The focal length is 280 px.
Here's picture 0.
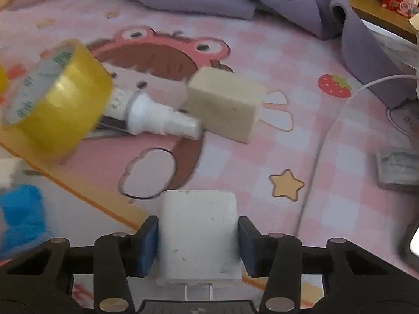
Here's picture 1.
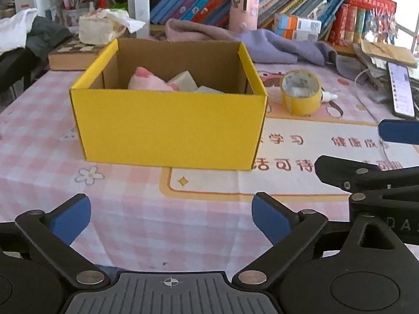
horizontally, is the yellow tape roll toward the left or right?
Right.

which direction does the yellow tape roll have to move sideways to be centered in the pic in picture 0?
Right.

